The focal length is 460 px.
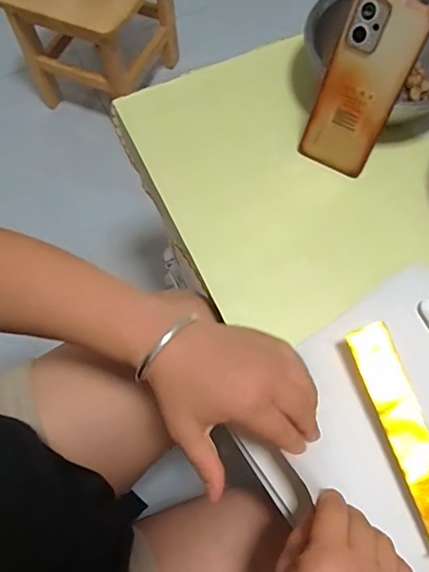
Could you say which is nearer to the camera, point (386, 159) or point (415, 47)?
point (415, 47)

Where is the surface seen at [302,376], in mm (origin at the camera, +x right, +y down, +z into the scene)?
(68, 70, 347)

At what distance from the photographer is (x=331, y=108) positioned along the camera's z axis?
0.497 meters

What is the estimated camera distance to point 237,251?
0.544m

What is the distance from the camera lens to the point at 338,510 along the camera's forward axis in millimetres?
303

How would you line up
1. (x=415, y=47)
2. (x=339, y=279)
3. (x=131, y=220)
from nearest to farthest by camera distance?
(x=415, y=47), (x=339, y=279), (x=131, y=220)

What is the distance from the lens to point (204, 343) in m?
0.336

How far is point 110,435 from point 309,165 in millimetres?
372

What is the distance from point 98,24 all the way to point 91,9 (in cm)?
3.9

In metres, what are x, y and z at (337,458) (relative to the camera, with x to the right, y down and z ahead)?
(0.114, 0.160, 0.411)

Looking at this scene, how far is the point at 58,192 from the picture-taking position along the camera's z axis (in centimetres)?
148.3

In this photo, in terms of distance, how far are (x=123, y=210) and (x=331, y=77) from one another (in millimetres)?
1110

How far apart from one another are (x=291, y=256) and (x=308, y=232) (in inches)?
1.33

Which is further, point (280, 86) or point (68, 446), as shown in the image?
point (280, 86)

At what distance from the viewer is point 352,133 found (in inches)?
19.74

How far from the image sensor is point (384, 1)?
43.1 cm

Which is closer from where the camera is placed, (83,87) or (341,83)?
(341,83)

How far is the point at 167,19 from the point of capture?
3.896 feet

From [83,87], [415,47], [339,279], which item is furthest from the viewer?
[83,87]

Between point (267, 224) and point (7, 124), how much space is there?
1035mm

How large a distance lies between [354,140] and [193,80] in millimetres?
208

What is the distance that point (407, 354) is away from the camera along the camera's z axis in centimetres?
43.4

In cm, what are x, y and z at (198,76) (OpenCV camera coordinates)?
(-1.8, -25.0, 57.8)
